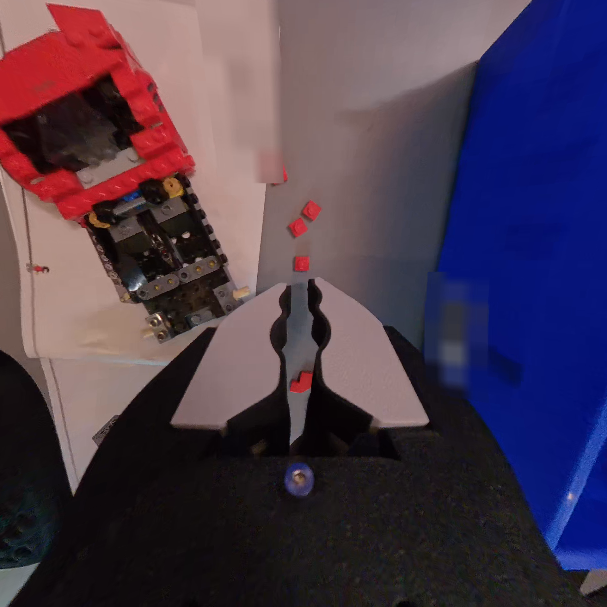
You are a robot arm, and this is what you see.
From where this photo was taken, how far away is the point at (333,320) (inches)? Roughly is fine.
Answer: 4 inches
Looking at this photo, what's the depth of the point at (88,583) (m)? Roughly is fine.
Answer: 0.04 meters
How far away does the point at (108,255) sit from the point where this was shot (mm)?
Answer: 129 millimeters
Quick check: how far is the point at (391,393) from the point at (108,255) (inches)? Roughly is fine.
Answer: 6 inches
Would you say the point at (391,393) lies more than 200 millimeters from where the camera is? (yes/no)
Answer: no
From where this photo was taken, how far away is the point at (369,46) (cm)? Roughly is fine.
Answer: 12 centimeters
